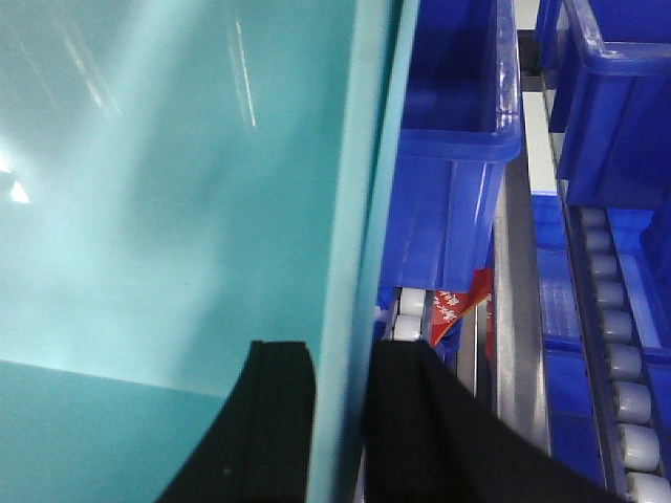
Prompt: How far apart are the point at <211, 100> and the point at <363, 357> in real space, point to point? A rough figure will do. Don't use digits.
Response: One hundred sixty-nine millimetres.

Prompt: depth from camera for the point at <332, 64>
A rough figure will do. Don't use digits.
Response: Two hundred forty-four millimetres.

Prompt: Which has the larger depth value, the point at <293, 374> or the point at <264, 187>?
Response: The point at <264, 187>.

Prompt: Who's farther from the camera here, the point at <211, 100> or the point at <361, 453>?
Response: The point at <211, 100>.

